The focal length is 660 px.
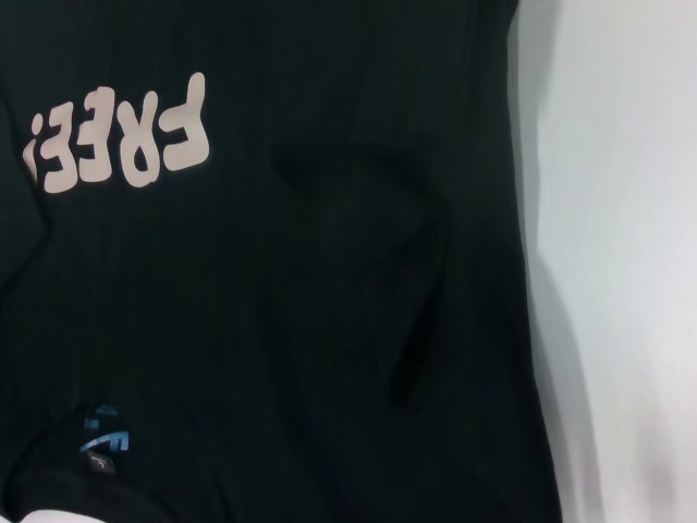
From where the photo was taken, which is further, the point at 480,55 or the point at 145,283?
the point at 145,283

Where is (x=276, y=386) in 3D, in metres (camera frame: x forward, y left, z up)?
(0.300, 0.036, -0.056)

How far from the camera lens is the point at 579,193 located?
22.6cm

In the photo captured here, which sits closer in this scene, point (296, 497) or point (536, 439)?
point (536, 439)

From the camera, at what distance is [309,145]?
0.292 m

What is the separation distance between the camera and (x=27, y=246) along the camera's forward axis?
0.425 metres

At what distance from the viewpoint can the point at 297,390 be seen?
293 mm

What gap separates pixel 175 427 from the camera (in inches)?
13.30

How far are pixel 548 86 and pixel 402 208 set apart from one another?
0.231 feet

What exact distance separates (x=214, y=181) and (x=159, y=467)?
0.151m

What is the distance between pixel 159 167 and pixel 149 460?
154mm

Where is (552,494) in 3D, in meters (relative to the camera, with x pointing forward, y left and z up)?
(0.234, -0.069, -0.081)

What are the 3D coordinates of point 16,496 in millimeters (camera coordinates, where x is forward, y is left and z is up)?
(422, 215, -148)

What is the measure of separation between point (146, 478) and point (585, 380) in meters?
0.237

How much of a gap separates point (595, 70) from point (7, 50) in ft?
1.316

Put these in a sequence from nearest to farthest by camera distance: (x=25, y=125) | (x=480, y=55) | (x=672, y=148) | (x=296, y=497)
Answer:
(x=672, y=148) → (x=480, y=55) → (x=296, y=497) → (x=25, y=125)

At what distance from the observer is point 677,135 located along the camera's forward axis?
208mm

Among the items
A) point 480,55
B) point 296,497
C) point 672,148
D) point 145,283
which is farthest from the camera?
point 145,283

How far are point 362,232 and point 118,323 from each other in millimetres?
170

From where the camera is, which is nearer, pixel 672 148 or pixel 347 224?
pixel 672 148

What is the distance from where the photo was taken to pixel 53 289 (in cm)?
40.8

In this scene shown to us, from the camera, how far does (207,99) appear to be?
331mm

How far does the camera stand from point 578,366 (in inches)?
8.95
